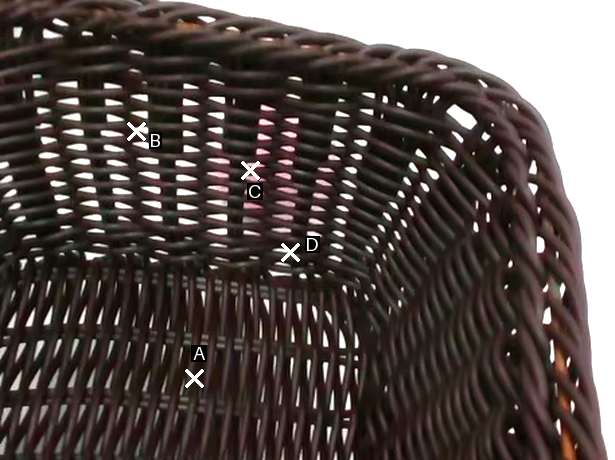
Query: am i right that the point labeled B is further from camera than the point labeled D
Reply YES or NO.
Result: NO
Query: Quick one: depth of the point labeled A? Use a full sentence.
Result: The point labeled A has a depth from the camera of 34.4cm.
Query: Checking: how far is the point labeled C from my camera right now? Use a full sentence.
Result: The point labeled C lies at roughly 34.6cm from the camera.
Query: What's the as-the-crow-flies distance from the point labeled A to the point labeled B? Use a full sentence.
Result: The point labeled A and the point labeled B sit about 10.5cm from each other.
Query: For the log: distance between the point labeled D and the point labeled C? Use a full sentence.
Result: A straight line from the point labeled D to the point labeled C would be 5.9cm long.
